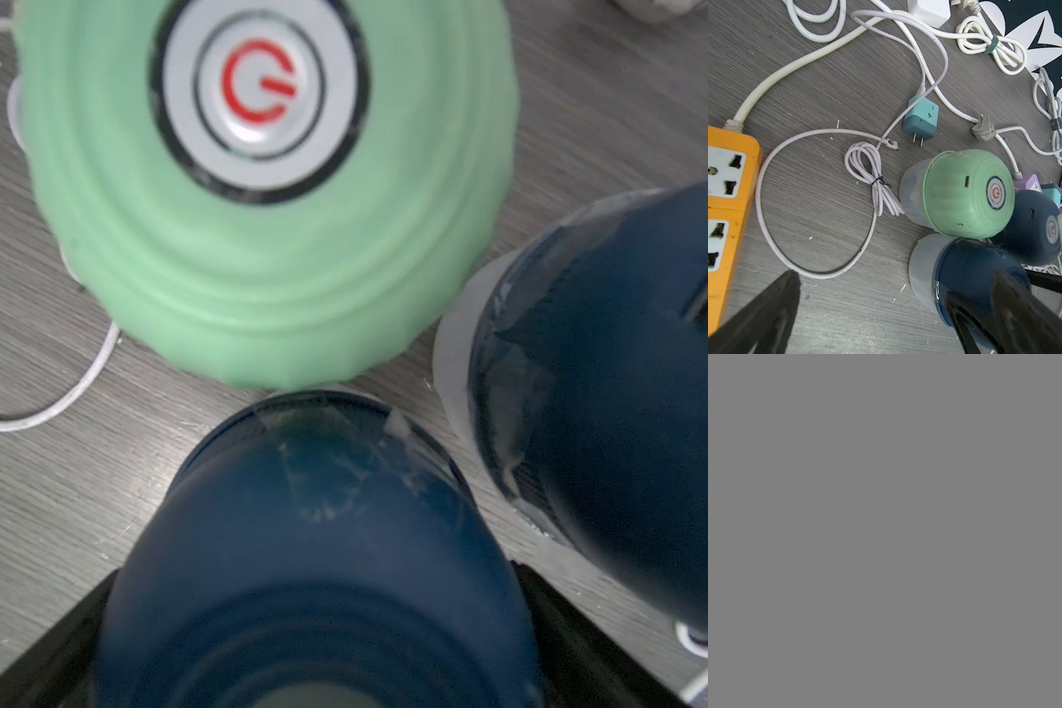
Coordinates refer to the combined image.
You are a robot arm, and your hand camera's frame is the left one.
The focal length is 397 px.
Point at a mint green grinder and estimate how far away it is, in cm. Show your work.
Location: (266, 213)
Endpoints: (35, 194), (504, 194)
Apparent span = 504 - 35 = 469 px
True span ≈ 6.6 cm
Depth = focal length * true span / apparent span = 397 * 6.6 / 469 = 5.6 cm
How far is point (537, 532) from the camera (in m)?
0.172
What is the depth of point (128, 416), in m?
0.169
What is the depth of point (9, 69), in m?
0.158
